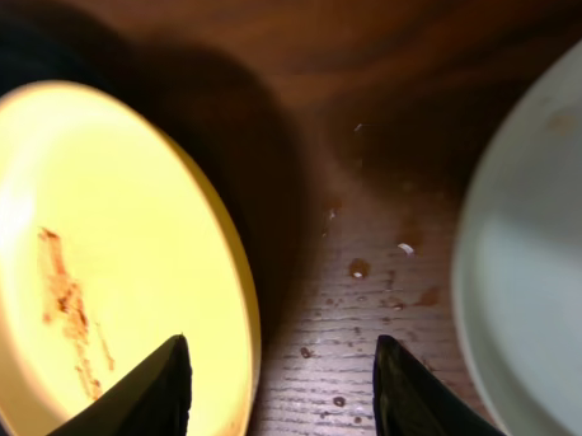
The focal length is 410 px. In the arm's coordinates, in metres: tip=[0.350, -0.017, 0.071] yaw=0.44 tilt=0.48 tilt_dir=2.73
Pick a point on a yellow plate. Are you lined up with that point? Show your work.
Yellow plate: pixel (70, 169)
Going straight down, the gripper lands at: (342, 291)
Offset right in the image: about -0.130 m
Offset up in the image: about 0.051 m
Image right, in the arm's axes = (cos(yaw), sin(yaw)) = (cos(0.44), sin(0.44)) = (0.905, 0.426)
Image up, in the arm's axes = (-sin(yaw), cos(yaw)) = (-0.426, 0.905)
Move = offset right * image right + offset up * image up = -0.130 * (0.905, 0.426) + 0.051 * (-0.426, 0.905) = (-0.139, -0.009) m
Target = tip + move = (0.350, -0.017) + (-0.139, -0.009) = (0.211, -0.026) m
Distance to move = sqrt((-0.139)^2 + (-0.009)^2) = 0.139 m
Lined up (within 0.02 m)? 0.139 >= 0.02, so no
